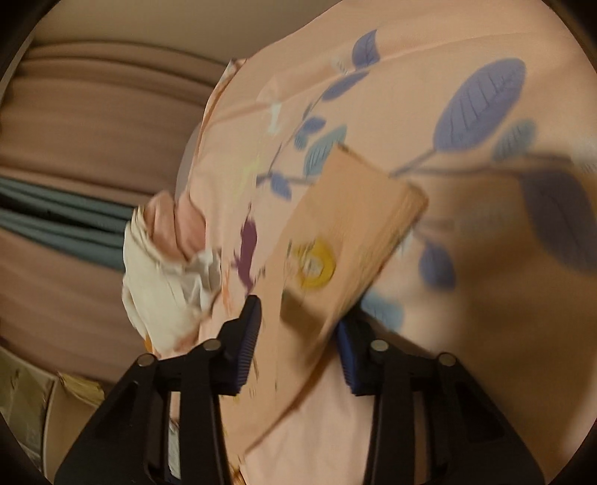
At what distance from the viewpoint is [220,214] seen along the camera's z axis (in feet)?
1.077

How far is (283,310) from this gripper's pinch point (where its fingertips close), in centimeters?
1.1

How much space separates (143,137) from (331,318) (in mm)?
1200

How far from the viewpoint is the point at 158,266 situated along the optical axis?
0.292 m

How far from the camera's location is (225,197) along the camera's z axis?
321mm

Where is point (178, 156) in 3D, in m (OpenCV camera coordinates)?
(-0.599, -0.437, 0.955)

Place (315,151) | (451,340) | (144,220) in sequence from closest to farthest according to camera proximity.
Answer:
1. (451,340)
2. (315,151)
3. (144,220)

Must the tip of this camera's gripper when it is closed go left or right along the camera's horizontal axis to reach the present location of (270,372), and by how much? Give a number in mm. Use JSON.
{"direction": "left", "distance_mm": 21}

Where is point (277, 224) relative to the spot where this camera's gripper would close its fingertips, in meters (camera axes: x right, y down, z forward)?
(-0.018, -0.052, 0.040)

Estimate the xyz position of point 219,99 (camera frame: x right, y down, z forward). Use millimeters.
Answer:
(-172, -308, 390)

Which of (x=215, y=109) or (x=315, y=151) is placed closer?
(x=315, y=151)

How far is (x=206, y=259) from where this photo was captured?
31.0 cm

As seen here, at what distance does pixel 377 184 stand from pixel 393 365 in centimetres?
7.1

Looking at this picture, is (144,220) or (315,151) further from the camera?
(144,220)

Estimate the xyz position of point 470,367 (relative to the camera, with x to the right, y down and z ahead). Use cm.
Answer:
(5.8, 4.2, 5.4)

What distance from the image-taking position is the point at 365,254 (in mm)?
91

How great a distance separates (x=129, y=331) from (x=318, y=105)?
1561mm

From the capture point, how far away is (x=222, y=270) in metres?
0.288

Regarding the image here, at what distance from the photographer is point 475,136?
2.16 inches

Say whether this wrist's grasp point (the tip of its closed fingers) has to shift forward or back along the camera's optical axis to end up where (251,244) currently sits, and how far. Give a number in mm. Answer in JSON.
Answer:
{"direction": "forward", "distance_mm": 79}

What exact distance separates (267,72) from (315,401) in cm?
37.1

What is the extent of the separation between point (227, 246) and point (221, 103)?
0.296 meters

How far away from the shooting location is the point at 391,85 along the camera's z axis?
87 mm

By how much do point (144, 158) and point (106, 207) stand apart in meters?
0.316

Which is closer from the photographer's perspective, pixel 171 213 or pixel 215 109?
pixel 171 213

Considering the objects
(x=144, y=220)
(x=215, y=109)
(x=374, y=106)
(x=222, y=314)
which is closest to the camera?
(x=374, y=106)

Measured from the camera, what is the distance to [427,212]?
0.235ft
